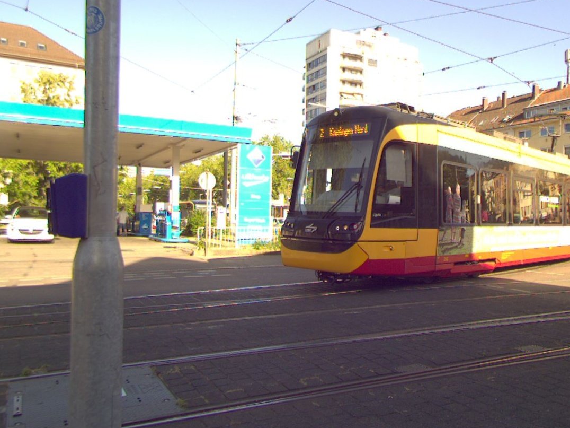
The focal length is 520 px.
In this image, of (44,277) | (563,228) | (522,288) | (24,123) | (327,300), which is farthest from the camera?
(24,123)

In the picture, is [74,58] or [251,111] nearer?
[74,58]

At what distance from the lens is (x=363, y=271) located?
9.40m

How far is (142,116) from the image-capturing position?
881 inches

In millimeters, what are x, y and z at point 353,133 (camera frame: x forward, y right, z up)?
(10237, 1369, 1525)

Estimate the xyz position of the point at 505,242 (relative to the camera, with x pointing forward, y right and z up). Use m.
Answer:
(12.52, 5.45, -0.67)

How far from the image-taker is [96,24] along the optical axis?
169 centimetres

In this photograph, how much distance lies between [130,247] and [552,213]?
14.4 m

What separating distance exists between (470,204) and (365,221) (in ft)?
10.6

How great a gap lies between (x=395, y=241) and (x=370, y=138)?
193 cm

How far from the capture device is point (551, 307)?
7.68m

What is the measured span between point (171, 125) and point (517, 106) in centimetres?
6370

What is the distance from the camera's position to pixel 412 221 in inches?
384

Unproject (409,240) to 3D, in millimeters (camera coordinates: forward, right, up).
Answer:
(9644, 2339, -483)

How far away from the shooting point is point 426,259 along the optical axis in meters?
10.0

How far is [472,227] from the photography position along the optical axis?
36.8 ft

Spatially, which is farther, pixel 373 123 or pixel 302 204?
pixel 302 204

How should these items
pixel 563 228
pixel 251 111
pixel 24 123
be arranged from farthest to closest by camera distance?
pixel 251 111, pixel 24 123, pixel 563 228

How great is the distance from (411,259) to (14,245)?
47.7 feet

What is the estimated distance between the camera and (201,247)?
59.5 ft

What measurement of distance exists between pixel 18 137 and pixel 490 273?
23829mm

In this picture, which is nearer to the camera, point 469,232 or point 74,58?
point 74,58

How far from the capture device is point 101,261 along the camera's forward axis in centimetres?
1522
